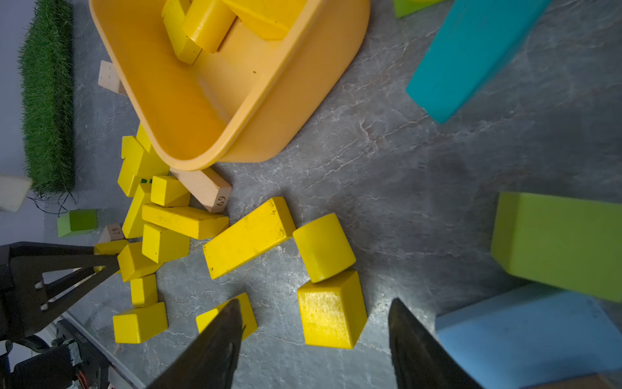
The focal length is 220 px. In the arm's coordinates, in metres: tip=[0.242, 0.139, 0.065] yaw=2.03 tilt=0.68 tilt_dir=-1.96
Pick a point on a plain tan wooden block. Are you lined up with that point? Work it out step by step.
Plain tan wooden block: at (204, 182)
Going straight down, the gripper lands at: (336, 290)
Error right in the image ~ -0.131 m
Error up in the image ~ 0.058 m
Image right, in the arm's axes = (cos(yaw), sin(yaw)) = (cos(2.03), sin(2.03)) = (-0.443, 0.896)
Image up, in the arm's axes = (-sin(yaw), cos(yaw)) = (-0.896, -0.443)
Move = error right * image right + error up * image up = -0.131 * (-0.443, 0.896) + 0.058 * (-0.896, -0.443) = (0.006, -0.143) m
New position = tip + move = (0.242, 0.139) + (0.006, -0.143) = (0.248, -0.004) m
Distance to move = sqrt(0.006**2 + (-0.143)**2) = 0.143 m
Lined up (within 0.02 m)? 0.143 >= 0.02, so no
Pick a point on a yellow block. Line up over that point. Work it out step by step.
Yellow block: at (266, 227)
Going straight down, the gripper lands at: (336, 290)
Error right in the image ~ -0.060 m
Error up in the image ~ 0.026 m
Image right, in the arm's axes = (cos(yaw), sin(yaw)) = (cos(2.03), sin(2.03)) = (-0.443, 0.896)
Image up, in the arm's axes = (-sin(yaw), cos(yaw)) = (-0.896, -0.443)
Move = error right * image right + error up * image up = -0.060 * (-0.443, 0.896) + 0.026 * (-0.896, -0.443) = (0.003, -0.065) m
New position = tip + move = (0.242, 0.139) + (0.003, -0.065) = (0.245, 0.074) m
Distance to move = sqrt(0.003**2 + (-0.065)**2) = 0.065 m
Lined up to begin with (within 0.02 m)? 0.065 >= 0.02, so no
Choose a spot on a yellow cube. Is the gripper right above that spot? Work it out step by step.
Yellow cube: at (139, 323)
Going straight down, the gripper lands at: (336, 290)
Error right in the image ~ -0.221 m
Error up in the image ~ -0.077 m
Image right, in the arm's axes = (cos(yaw), sin(yaw)) = (cos(2.03), sin(2.03)) = (-0.443, 0.896)
Image up, in the arm's axes = (-sin(yaw), cos(yaw)) = (-0.896, -0.443)
Move = error right * image right + error up * image up = -0.221 * (-0.443, 0.896) + (-0.077) * (-0.896, -0.443) = (0.167, -0.164) m
New position = tip + move = (0.242, 0.139) + (0.167, -0.164) = (0.409, -0.025) m
Distance to move = sqrt(0.167**2 + (-0.164)**2) = 0.234 m
Lined up (within 0.02 m)? 0.234 >= 0.02, so no
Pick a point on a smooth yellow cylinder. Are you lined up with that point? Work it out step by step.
Smooth yellow cylinder: at (210, 18)
Going straight down, the gripper lands at: (336, 290)
Error right in the image ~ -0.110 m
Error up in the image ~ 0.181 m
Image right, in the arm's axes = (cos(yaw), sin(yaw)) = (cos(2.03), sin(2.03)) = (-0.443, 0.896)
Image up, in the arm's axes = (-sin(yaw), cos(yaw)) = (-0.896, -0.443)
Move = error right * image right + error up * image up = -0.110 * (-0.443, 0.896) + 0.181 * (-0.896, -0.443) = (-0.113, -0.179) m
New position = tip + move = (0.242, 0.139) + (-0.113, -0.179) = (0.129, -0.040) m
Distance to move = sqrt((-0.113)**2 + (-0.179)**2) = 0.212 m
Lined up (within 0.02 m)? 0.212 >= 0.02, so no
